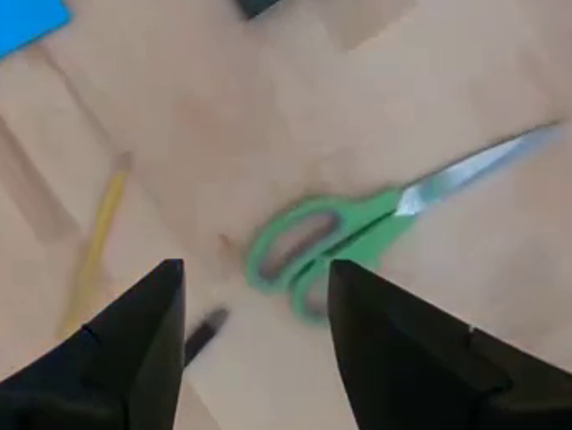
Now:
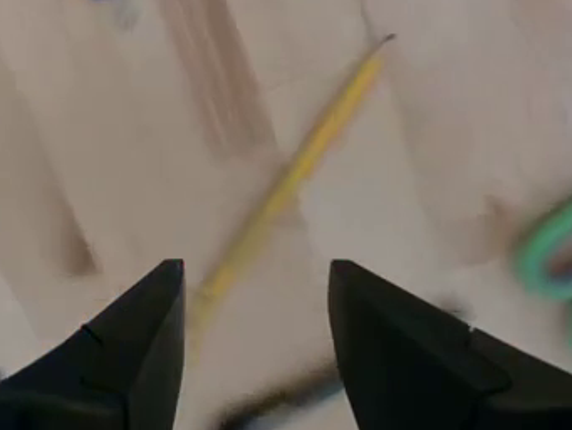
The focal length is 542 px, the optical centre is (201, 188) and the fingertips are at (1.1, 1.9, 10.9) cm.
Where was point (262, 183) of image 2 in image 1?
[76, 257]
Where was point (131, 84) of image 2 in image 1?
out of view
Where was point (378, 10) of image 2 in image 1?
[115, 138]
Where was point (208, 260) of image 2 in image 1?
[58, 314]
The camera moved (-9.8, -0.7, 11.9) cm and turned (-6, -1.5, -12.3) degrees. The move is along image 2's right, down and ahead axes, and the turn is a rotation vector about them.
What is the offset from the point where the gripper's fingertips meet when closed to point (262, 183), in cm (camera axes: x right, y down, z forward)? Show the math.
In image 1: (76, 257)
Lens distortion: small
Corrected for the turn = (76, 257) rotated by (6, 1.5, 12.3) degrees = (86, 174)
Shift in x = 86 - 262 = -176 px
Pixels from centre = 86 - 201 = -115 px
Depth = (focal length · move right - pixels from centre · move ahead) / shift = (542 · (-9.8) - (-115) · 11.9) / (-176) = (-5311.6 - (-1368.5)) / (-176) = -3943.1 / (-176) = 22.4 cm
Right of the camera = (x - centre x) · depth / focal length = (262 - 201) · 22.4 / 542 = 2.5 cm
Down from the camera = (y - centre y) · depth / focal length = (183 - 188) · 22.4 / 542 = -0.2 cm
From the fingertips = (right, down, depth) - fingertips = (2.5, -0.2, 22.4) - (1.1, 1.9, 10.9) = (1.4, -2.1, 11.5) cm
Between the fingers? no
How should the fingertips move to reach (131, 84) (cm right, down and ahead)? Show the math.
In image 1: out of view, so can't triangulate
Estimated depth ≈ 22.0 cm
Right of the camera = (x - centre x) · depth / focal length = (131 - 201) · 22.0 / 542 = -2.8 cm
Down from the camera = (y - centre y) · depth / focal length = (84 - 188) · 22.0 / 542 = -4.2 cm
From the fingertips = (right, down, depth) - fingertips = (-2.8, -4.2, 22.0) - (1.1, 1.9, 10.9) = (-3.9, -6.1, 11.1) cm
Between the fingers? no
